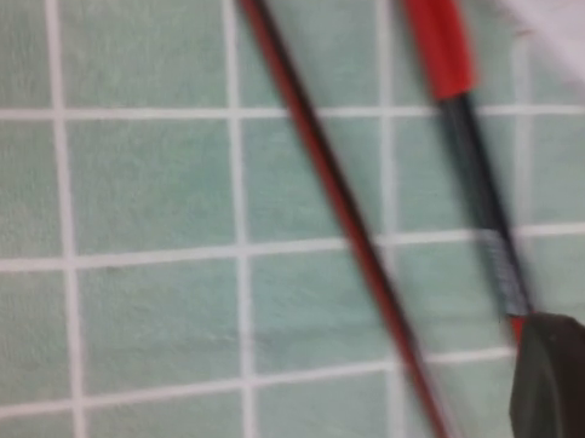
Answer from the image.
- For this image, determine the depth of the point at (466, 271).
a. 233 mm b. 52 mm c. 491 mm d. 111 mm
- a
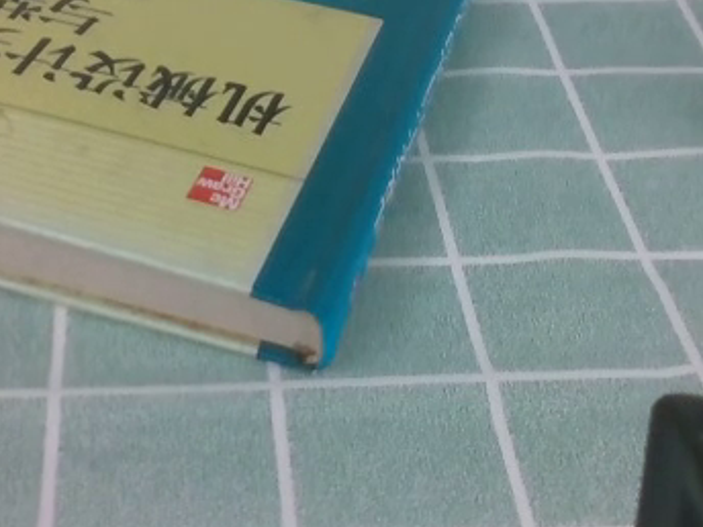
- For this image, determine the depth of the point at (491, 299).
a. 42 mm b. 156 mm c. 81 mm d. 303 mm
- d
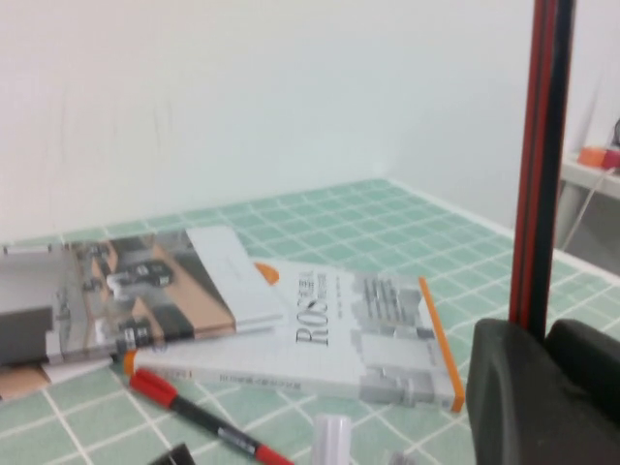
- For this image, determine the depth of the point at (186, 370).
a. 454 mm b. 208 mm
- a
